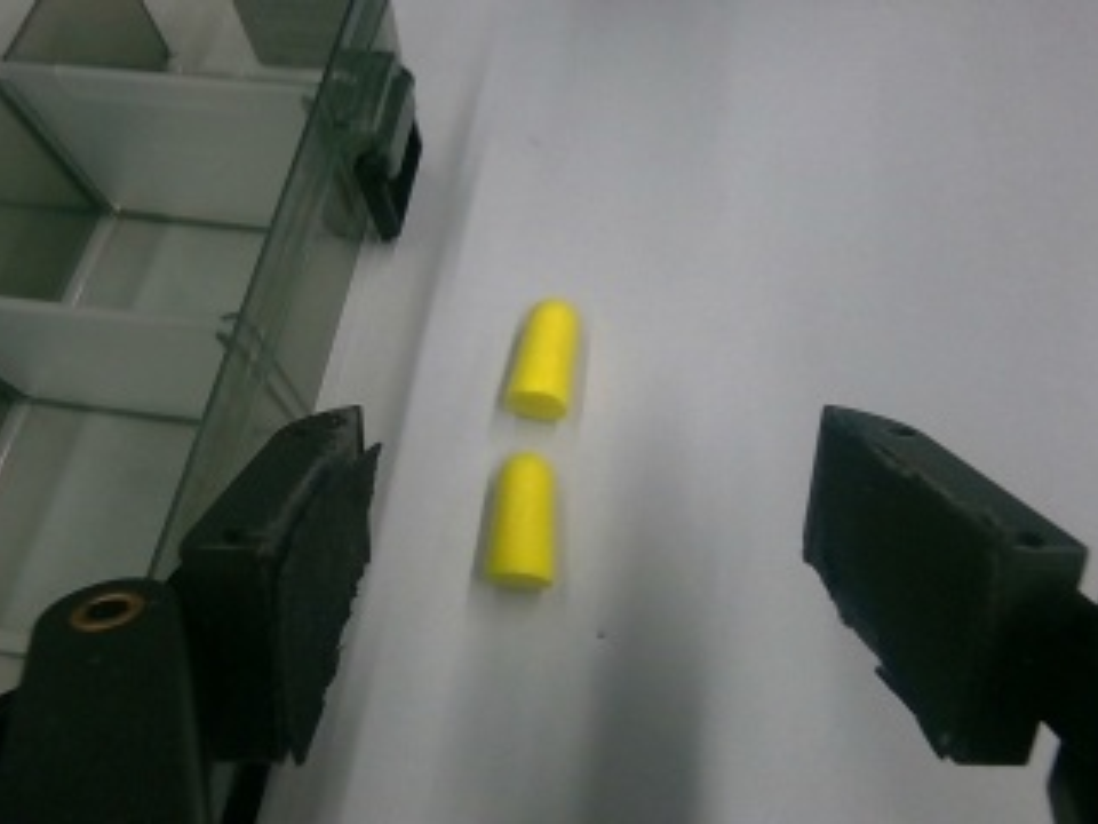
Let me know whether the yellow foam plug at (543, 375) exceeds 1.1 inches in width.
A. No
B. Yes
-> A
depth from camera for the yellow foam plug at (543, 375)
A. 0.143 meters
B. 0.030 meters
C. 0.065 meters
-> A
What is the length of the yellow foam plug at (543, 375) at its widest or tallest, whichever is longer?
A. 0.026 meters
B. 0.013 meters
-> A
